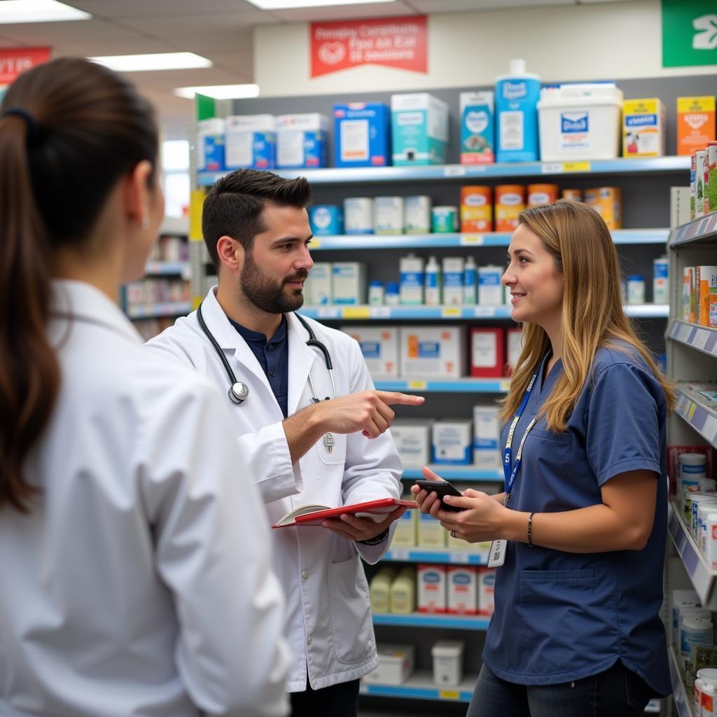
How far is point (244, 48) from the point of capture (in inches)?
277

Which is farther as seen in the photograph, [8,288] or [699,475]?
[699,475]

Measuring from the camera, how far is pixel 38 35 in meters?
6.60

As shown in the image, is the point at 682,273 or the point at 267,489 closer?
the point at 267,489

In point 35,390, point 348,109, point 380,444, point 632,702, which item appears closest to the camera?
point 35,390

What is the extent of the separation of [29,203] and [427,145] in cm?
352

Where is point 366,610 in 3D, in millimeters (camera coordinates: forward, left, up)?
(2285, -21, -657)

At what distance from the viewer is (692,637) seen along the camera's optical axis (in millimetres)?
2600

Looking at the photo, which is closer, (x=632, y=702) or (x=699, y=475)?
(x=632, y=702)

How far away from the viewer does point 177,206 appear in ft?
55.8

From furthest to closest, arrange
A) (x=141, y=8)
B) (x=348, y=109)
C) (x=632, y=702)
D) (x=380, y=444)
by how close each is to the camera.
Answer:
(x=141, y=8) → (x=348, y=109) → (x=380, y=444) → (x=632, y=702)

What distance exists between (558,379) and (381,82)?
4416mm

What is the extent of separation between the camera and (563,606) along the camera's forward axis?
2.05 meters

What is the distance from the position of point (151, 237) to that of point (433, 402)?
3.77 meters

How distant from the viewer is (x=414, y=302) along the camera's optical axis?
4473 millimetres

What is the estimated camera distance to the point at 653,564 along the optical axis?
209cm

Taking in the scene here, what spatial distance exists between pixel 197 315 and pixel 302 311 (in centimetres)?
208

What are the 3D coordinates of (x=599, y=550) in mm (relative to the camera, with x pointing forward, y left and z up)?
(1989, -547, -436)

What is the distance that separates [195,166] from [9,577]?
12.7ft

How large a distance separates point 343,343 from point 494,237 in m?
1.86

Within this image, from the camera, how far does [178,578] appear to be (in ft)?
3.25

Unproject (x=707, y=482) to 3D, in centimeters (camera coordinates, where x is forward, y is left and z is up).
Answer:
(266, -106, -37)

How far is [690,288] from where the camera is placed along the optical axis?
2832mm
